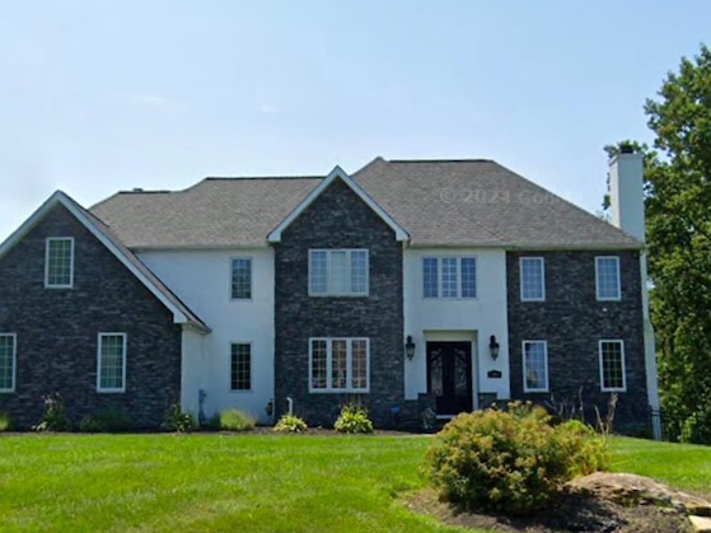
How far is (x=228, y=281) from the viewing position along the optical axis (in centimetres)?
2545

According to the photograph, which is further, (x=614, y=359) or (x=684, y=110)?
(x=684, y=110)

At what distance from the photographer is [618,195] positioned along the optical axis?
89.4 ft

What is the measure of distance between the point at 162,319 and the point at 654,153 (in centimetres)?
2346

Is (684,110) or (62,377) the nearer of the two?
(62,377)

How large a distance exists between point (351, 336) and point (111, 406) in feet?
22.8

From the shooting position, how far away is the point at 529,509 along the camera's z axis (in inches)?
397

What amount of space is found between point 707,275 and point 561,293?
9133mm

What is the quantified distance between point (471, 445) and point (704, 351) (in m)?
24.5

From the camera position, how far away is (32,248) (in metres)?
23.1

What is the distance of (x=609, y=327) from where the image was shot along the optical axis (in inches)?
1023

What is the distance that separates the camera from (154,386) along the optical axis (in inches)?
877

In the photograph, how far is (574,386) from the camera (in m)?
25.7

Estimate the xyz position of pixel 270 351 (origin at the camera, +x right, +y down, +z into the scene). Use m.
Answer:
(-2.58, 2.58, 25.02)

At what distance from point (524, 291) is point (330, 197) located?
22.7 feet

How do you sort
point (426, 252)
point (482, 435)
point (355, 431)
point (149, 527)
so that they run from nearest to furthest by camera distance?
point (149, 527), point (482, 435), point (355, 431), point (426, 252)

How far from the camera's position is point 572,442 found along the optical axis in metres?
10.8

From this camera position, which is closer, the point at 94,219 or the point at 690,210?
the point at 94,219

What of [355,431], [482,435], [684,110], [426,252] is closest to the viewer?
[482,435]

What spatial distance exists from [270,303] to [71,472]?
1397cm

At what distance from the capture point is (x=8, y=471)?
11.5 metres

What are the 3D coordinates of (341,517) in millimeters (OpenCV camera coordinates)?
(-161, 2873, 9490)

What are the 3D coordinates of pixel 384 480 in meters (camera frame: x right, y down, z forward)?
(0.41, 3.02, 11.70)
